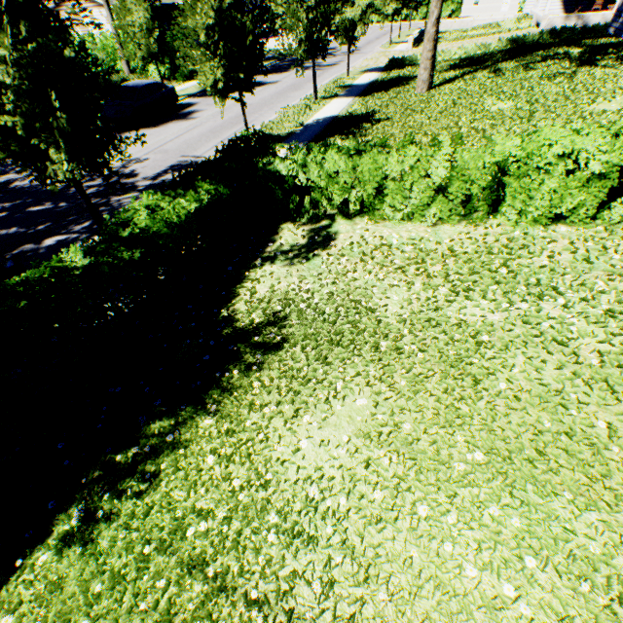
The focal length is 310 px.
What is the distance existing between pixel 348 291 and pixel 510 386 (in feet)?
9.30

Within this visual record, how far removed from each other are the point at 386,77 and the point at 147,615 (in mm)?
27303

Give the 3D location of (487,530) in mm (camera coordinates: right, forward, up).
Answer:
(1632, 2893, -2029)

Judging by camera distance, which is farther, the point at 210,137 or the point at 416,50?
the point at 416,50

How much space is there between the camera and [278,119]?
15.9m

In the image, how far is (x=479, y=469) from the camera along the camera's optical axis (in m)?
3.23

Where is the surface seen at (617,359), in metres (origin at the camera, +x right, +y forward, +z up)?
(3.74, 3.81, -0.59)

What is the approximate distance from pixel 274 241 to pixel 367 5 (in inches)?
852

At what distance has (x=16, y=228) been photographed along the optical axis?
31.4 ft

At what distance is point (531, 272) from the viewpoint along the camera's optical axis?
521cm

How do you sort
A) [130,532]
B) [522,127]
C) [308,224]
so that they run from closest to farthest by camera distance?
[130,532] → [308,224] → [522,127]

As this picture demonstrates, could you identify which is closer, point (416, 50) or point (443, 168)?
point (443, 168)

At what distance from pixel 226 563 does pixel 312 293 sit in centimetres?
402

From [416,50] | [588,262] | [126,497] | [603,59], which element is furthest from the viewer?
[416,50]

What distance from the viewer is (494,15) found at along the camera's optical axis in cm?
5303

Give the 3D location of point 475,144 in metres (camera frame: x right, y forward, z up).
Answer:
(5.06, 9.61, 5.15)

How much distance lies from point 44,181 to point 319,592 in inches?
334

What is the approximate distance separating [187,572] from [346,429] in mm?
2117

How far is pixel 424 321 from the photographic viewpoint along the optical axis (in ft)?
16.0

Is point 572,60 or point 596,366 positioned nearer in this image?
point 596,366

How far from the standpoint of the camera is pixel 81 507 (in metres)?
3.72

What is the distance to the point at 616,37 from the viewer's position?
17.9 m

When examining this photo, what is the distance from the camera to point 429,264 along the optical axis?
5.86 meters
